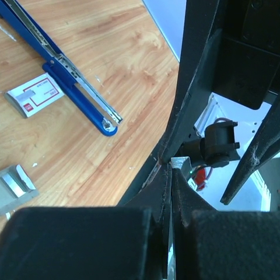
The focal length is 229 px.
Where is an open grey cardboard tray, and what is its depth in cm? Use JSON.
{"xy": [8, 189], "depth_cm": 27.0}
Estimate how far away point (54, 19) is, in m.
0.376
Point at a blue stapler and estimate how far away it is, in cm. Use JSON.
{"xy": [75, 82], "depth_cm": 34.9}
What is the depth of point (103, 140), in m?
0.397
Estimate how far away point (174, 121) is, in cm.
13.6
